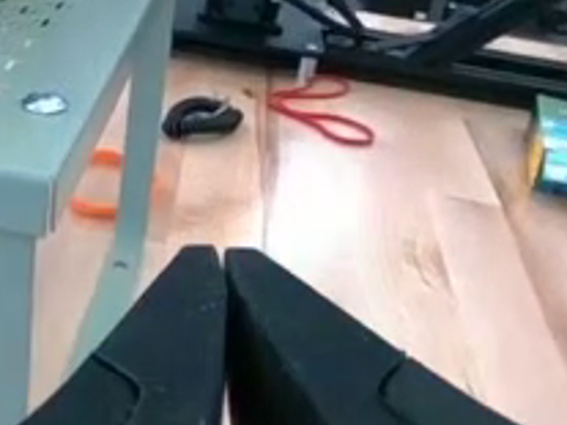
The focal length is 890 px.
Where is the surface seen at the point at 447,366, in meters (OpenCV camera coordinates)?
(0.066, 0.063, 0.393)

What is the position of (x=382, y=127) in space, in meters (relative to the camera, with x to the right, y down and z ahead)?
(0.062, -0.057, 0.602)

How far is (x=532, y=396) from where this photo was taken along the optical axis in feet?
1.277

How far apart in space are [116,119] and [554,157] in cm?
26.2

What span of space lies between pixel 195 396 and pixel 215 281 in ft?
0.086

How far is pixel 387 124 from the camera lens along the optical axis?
1.996 feet

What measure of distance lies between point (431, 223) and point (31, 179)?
36.8cm

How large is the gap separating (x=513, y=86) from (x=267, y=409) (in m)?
0.625

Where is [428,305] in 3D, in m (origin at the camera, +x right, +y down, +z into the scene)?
(0.064, 0.042, 0.429)

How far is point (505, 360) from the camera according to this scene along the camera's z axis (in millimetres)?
406

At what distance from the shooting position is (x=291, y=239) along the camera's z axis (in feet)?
1.496

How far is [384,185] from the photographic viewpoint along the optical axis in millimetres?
529

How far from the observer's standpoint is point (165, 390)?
2.76 inches

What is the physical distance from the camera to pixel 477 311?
43.6 centimetres

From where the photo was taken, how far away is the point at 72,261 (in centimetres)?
39.9

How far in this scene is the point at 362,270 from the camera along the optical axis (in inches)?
17.57
